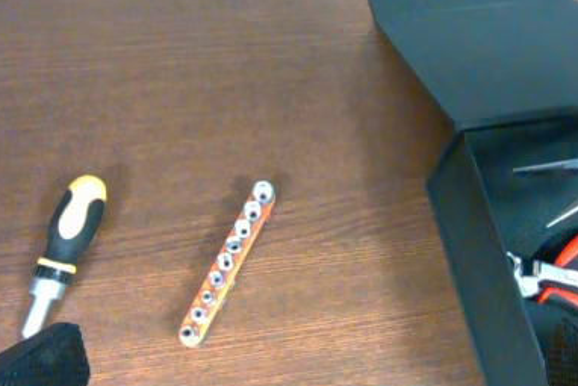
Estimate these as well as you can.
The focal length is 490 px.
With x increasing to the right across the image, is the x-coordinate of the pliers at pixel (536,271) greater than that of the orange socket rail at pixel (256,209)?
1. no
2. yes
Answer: 2.
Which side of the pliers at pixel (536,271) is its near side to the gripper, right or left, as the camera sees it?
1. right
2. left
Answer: 2.
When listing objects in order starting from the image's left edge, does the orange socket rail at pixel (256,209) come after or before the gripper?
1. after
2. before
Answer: 2.
